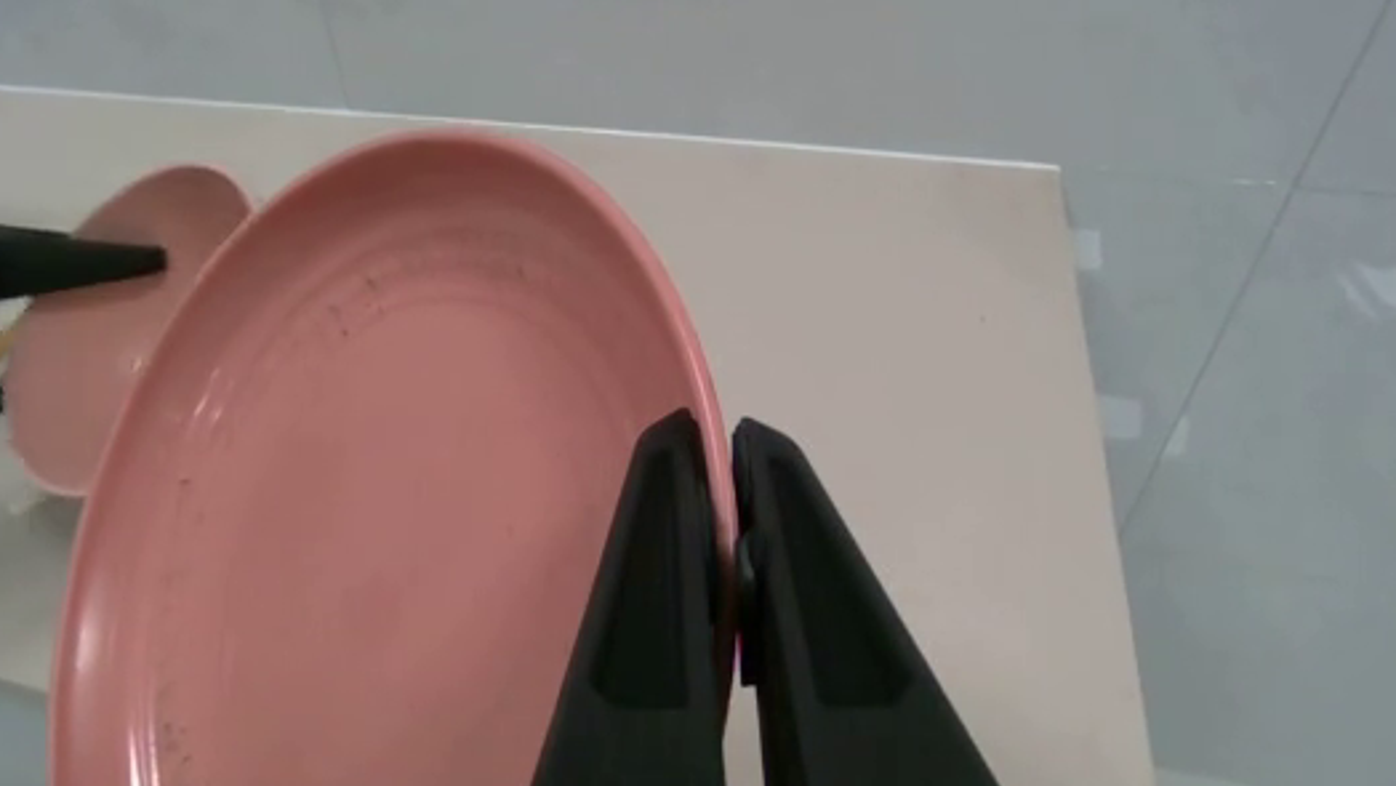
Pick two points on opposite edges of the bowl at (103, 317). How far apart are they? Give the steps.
Real span: about 13.6 cm
Edge pixels: (21, 460), (192, 165)
Span in the image = sqrt((192 - 21)^2 + (460 - 165)^2) = 341 px
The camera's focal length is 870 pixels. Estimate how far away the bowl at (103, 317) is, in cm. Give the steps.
Distance = focal length * real span / span in the image = 870 * 13.6 / 341 = 34.7 cm
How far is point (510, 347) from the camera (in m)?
0.16
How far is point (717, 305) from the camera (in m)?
0.47
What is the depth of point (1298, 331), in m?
0.70
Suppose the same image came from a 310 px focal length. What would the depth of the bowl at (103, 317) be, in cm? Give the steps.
Distance = focal length * real span / span in the image = 310 * 13.6 / 341 = 12.4 cm
